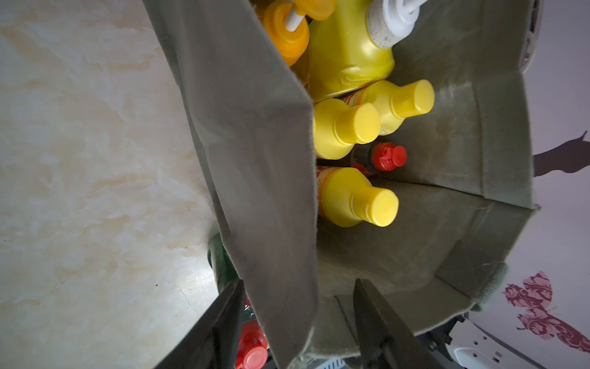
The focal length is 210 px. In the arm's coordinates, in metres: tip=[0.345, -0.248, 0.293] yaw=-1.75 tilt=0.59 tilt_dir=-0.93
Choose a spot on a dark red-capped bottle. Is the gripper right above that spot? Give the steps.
Dark red-capped bottle: pixel (375, 156)
Where the gripper would land: (228, 201)
Error right in the image ≈ 0.143 m
Error up in the image ≈ 0.065 m
Image right, in the arm's axes = (cos(yaw), sin(yaw)) = (cos(-1.75), sin(-1.75)) = (-0.178, -0.984)
Image up, in the arm's axes = (-sin(yaw), cos(yaw)) = (0.984, -0.178)
Move = error right × image right + error up × image up = 0.143 × (-0.178, -0.984) + 0.065 × (0.984, -0.178) = (0.039, -0.152) m
Goal = tip + move = (0.345, -0.248) + (0.039, -0.152) = (0.384, -0.400) m
Length of the move = √(0.039² + (-0.152)²) = 0.157 m
Lined up (within 0.02 m)? 0.157 ≥ 0.02, so no
